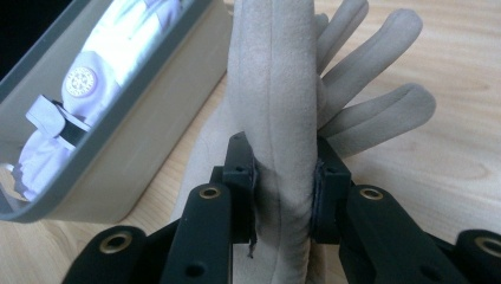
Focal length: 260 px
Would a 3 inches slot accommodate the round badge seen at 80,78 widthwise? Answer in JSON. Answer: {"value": true}
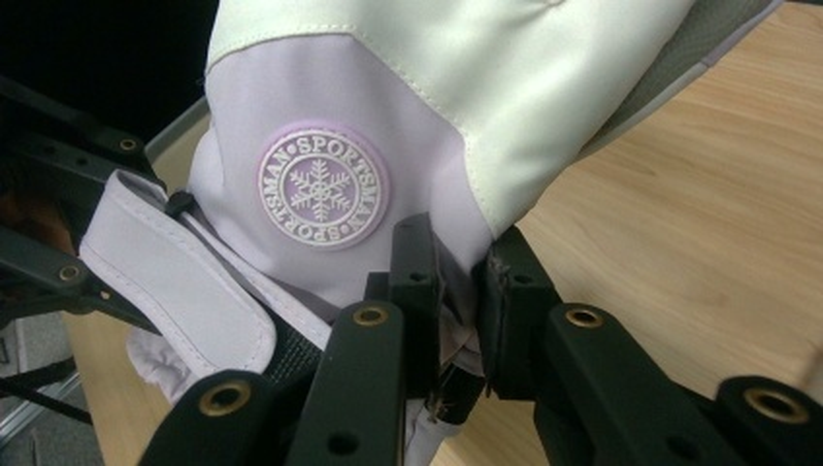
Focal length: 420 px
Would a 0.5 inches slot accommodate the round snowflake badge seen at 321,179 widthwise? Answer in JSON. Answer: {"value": false}
